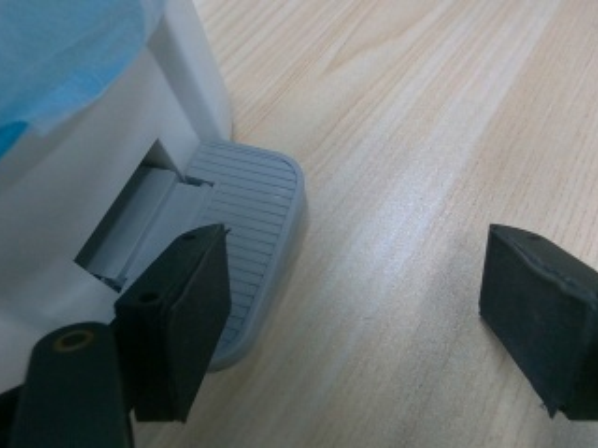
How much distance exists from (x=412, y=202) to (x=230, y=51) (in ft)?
0.399

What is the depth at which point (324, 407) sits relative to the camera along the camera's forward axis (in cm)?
10.4

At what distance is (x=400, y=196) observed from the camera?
0.435 feet

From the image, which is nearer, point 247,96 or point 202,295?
point 202,295

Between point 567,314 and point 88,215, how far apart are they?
4.04 inches

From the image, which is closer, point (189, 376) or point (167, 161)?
point (189, 376)

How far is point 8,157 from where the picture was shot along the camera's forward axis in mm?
76

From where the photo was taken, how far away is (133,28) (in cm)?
8.1

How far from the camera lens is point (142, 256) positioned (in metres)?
0.123

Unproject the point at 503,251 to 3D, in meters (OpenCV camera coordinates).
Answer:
(0.042, 0.006, 0.081)

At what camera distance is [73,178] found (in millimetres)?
93

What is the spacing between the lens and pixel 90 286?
0.337ft

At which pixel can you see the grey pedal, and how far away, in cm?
[251, 200], 12.9 cm

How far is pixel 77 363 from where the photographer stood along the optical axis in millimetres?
61

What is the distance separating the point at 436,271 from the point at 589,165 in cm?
6.3

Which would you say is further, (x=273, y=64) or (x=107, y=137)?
(x=273, y=64)

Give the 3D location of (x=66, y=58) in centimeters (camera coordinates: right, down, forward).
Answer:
(-3.7, -2.7, 6.8)

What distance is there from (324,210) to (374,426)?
6.7 centimetres
